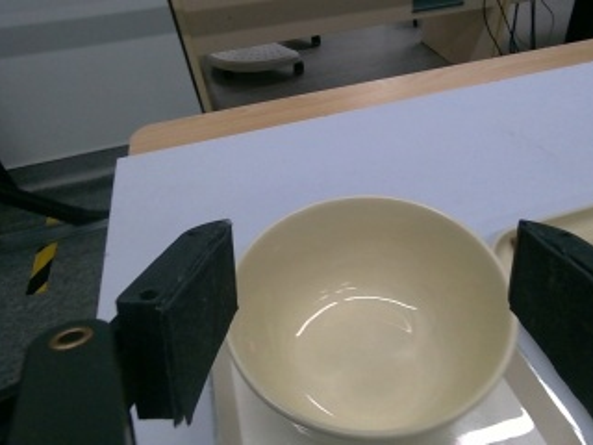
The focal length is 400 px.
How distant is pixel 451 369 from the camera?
19.0cm

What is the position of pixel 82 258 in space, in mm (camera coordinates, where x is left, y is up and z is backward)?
(612, -104, -1211)

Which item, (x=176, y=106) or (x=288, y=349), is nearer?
(x=288, y=349)

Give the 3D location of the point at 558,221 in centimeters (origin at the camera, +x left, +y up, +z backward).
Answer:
(-18.2, 0.1, -26.2)

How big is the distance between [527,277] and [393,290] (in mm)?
139

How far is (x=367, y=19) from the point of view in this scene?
1.376 metres

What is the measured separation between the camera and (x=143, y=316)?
67mm

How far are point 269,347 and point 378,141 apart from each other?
23.5cm

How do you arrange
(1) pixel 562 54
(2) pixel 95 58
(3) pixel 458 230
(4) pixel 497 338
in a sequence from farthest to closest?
1. (2) pixel 95 58
2. (1) pixel 562 54
3. (3) pixel 458 230
4. (4) pixel 497 338

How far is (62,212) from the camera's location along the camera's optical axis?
1264mm

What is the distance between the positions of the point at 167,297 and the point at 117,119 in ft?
4.800

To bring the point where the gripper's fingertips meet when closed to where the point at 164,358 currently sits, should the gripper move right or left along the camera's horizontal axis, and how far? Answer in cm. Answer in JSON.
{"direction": "left", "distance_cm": 4.2}

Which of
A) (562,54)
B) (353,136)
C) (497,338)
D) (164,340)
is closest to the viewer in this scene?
(164,340)

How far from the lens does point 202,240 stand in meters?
0.089

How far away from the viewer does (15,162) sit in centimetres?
139.7

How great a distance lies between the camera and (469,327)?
0.181 m

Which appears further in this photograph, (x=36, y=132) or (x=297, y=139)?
(x=36, y=132)

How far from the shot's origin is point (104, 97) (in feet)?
4.323

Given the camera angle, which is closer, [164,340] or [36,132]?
[164,340]

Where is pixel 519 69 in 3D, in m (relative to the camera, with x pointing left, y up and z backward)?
(-0.287, 0.197, -0.490)

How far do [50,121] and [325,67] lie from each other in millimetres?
1132

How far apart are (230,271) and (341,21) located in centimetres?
144.9

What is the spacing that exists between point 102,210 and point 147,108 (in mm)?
361

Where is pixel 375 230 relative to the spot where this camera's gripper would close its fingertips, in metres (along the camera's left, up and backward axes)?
(-0.023, 0.003, -0.102)

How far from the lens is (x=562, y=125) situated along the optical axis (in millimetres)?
356

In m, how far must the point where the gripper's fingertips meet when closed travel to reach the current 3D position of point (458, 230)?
0.095

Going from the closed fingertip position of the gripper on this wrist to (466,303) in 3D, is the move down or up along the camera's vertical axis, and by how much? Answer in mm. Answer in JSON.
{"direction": "down", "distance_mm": 31}
